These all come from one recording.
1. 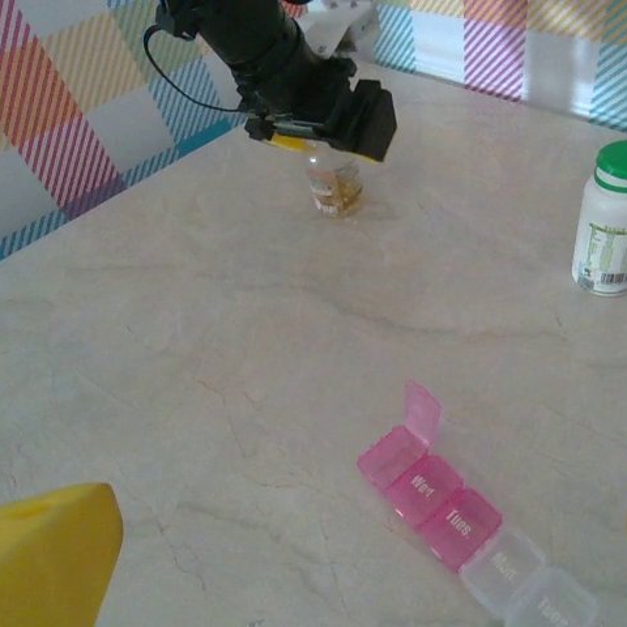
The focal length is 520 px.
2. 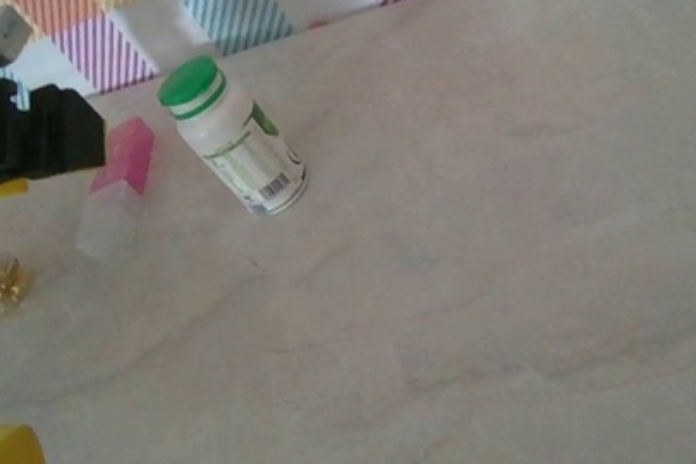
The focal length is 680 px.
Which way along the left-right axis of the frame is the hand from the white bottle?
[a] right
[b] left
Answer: a
